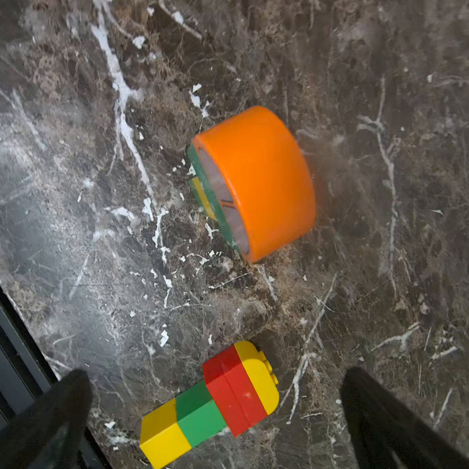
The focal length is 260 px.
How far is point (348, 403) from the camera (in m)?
0.090
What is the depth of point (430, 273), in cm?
31.5
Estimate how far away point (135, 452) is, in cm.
27.4
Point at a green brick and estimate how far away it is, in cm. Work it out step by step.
Pixel: (197, 414)
Opposite edges: (178, 425), (215, 403)
Size in the image = √((215 − 178)² + (425 − 403)²) = 43 px
Real size ≈ 3.8 cm
Depth = focal length × real size / size in the image = 260 × 3.8 / 43 = 23.0 cm
